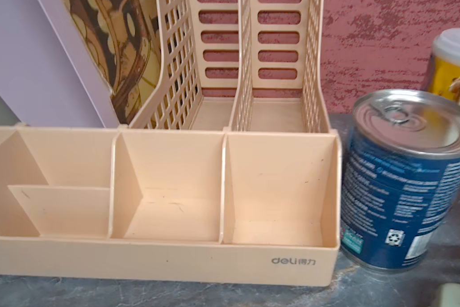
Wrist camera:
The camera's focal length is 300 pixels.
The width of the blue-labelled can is 7.5cm.
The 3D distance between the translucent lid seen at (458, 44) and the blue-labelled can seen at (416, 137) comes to 8.1cm.
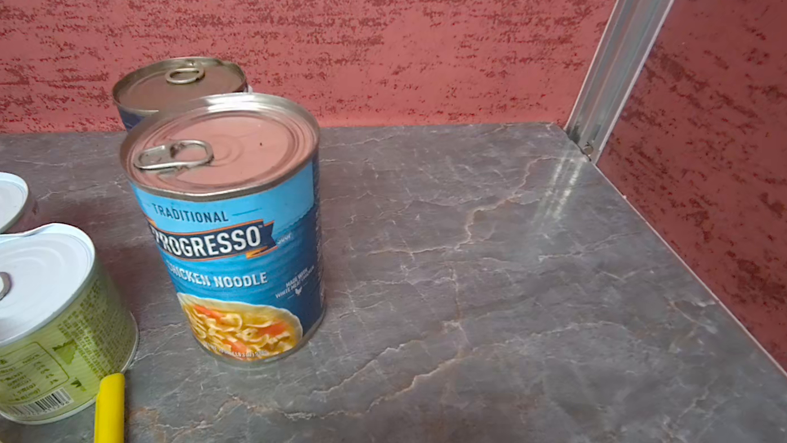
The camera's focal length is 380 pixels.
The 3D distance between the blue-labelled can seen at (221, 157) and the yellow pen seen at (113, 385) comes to 12.9cm.
